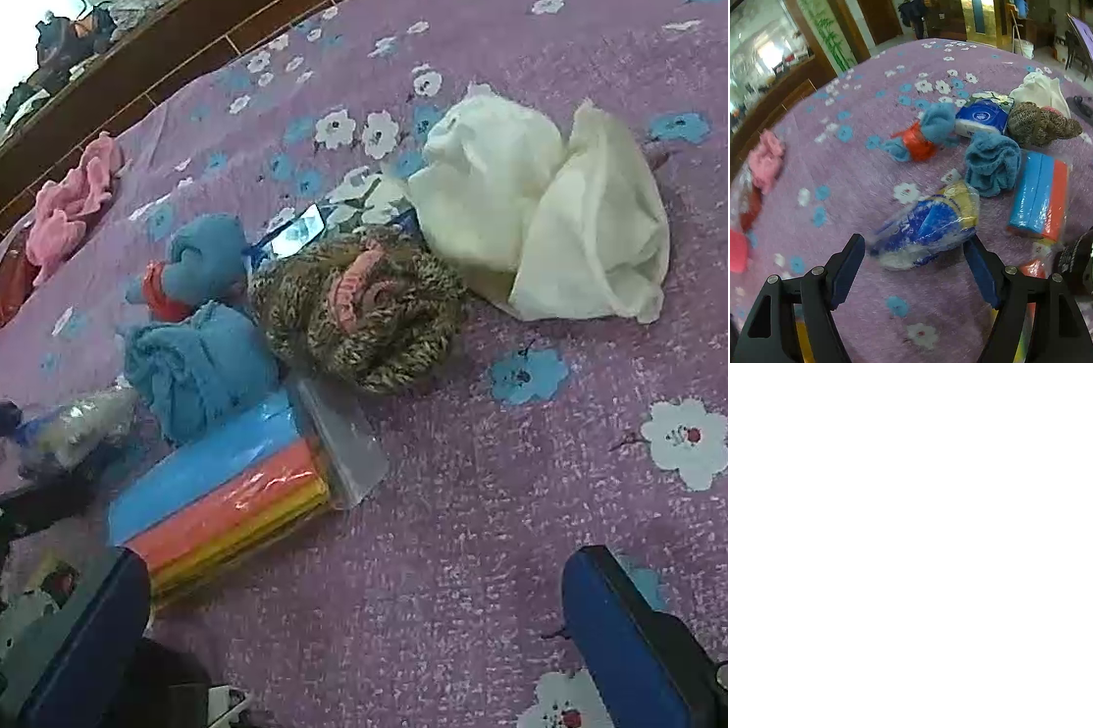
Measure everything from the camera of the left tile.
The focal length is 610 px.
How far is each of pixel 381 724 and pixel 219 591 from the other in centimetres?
6.9

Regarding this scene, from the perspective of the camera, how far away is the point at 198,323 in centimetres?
20.9

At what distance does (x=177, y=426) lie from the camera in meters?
0.202

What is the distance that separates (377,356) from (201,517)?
0.075 m

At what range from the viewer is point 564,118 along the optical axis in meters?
0.224

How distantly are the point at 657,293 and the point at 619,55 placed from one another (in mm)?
158

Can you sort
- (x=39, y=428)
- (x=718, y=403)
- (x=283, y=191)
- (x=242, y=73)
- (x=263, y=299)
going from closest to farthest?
(x=718, y=403) → (x=263, y=299) → (x=39, y=428) → (x=283, y=191) → (x=242, y=73)

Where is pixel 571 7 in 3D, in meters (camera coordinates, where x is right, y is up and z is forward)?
(0.119, 0.206, 0.290)

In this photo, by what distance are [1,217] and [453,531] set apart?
143.6cm

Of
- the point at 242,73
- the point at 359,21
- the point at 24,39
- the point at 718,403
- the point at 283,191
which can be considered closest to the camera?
the point at 718,403

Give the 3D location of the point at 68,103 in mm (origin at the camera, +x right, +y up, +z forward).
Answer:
(-581, 522, 1018)

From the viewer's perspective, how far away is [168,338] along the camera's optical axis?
7.96 inches

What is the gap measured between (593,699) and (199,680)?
9.9 cm

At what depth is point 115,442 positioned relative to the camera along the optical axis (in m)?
0.238

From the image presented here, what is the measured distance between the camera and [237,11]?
928 millimetres

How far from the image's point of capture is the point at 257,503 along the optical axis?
16.5 cm

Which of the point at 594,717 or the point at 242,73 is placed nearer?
the point at 594,717

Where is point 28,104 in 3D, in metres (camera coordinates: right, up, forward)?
(-0.734, 0.580, 1.096)

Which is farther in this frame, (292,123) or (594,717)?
(292,123)

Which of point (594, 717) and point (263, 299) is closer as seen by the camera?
point (594, 717)

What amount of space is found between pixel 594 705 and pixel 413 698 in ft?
0.134

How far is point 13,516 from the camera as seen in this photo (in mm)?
187

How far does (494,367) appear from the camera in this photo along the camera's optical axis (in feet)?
0.549
